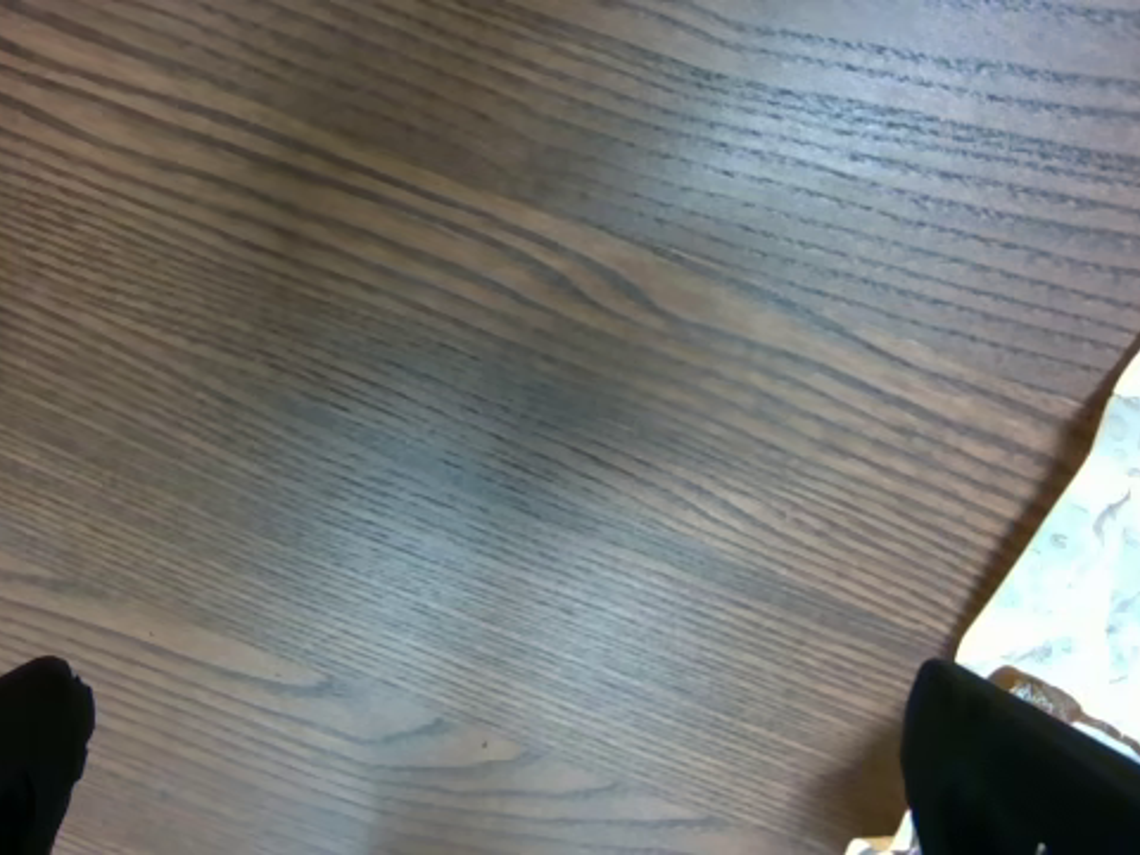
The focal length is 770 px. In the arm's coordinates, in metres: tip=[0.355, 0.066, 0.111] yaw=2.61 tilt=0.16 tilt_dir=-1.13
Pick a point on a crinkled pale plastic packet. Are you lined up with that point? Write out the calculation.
Crinkled pale plastic packet: at (1112, 613)
Where the gripper would land: (539, 404)
Gap right in the picture ~ 0.147 m
Gap up in the picture ~ -0.045 m
Picture right, in the arm's axes = (cos(yaw), sin(yaw)) = (cos(2.61), sin(2.61)) = (-0.862, 0.507)
Picture up, in the arm's axes = (-sin(yaw), cos(yaw)) = (-0.507, -0.862)
Move = gap right * picture right + gap up * picture up = 0.147 * (-0.862, 0.507) + (-0.045) * (-0.507, -0.862) = (-0.104, 0.113) m
Goal = tip + move = (0.355, 0.066) + (-0.104, 0.113) = (0.251, 0.179) m
Distance to move = sqrt((-0.104)**2 + 0.113**2) = 0.154 m
Lined up (within 0.02 m)? 0.154 >= 0.02, so no
